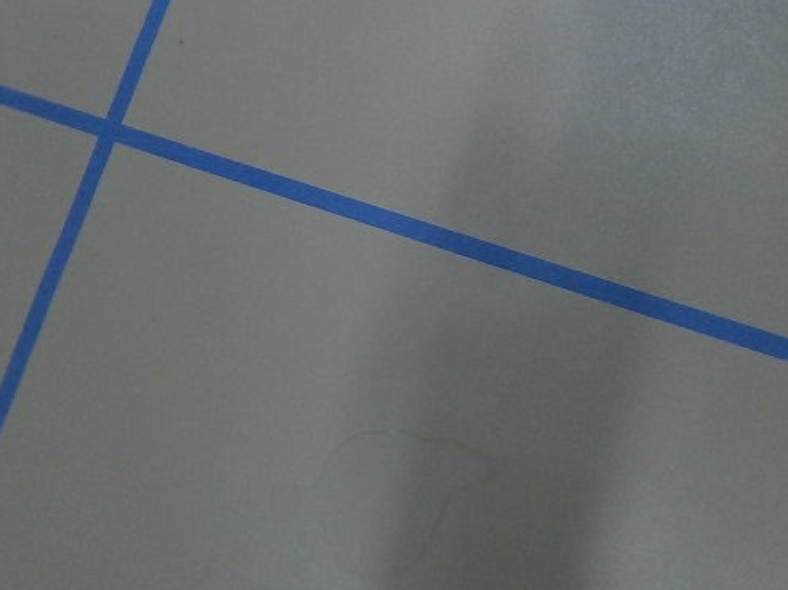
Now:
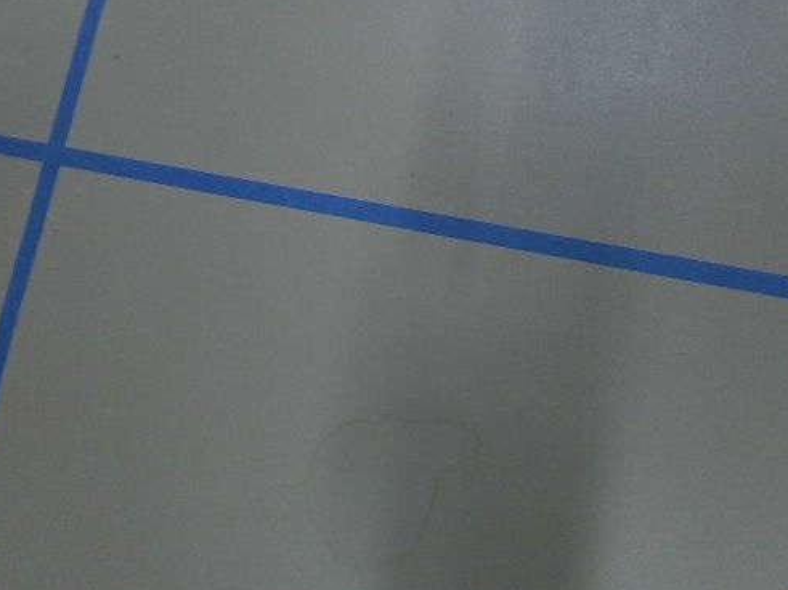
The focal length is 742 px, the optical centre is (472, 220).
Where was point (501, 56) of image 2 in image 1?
[559, 90]
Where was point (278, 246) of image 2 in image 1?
[317, 249]
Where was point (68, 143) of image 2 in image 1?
[124, 121]
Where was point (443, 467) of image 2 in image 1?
[452, 489]
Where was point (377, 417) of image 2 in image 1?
[393, 431]
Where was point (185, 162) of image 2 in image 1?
[236, 155]
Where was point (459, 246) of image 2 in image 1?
[495, 273]
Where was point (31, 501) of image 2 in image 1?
[50, 464]
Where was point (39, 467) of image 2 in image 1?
[61, 433]
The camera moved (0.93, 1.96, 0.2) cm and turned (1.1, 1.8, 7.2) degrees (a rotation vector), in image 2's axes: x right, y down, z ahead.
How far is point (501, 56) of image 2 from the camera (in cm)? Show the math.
Same point in image 1: (559, 90)
Lens distortion: small
With the camera's turn undone = (559, 90) rotated by (-1.1, -1.8, -7.2) degrees = (519, 97)
Shift in y = 97 - 56 = 41 px
Pixels from centre = 97 - 220 = -123 px
Depth = (focal length * move down - pixels from centre * move ahead) / shift = (742 * 1.96 - (-123) * 0.2) / 41 = (1454.32 - (-24.6)) / 41 = 1478.92 / 41 = 36.1 cm
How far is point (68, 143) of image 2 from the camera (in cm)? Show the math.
Same point in image 1: (124, 121)
Lens distortion: small
With the camera's turn undone = (124, 121) rotated by (-1.1, -1.8, -7.2) degrees = (87, 180)
Shift in y = 180 - 143 = 37 px
Pixels from centre = 180 - 220 = -40 px
Depth = (focal length * move down - pixels from centre * move ahead) / shift = (742 * 1.96 - (-40) * 0.2) / 37 = (1454.32 - (-8)) / 37 = 1462.32 / 37 = 39.5 cm
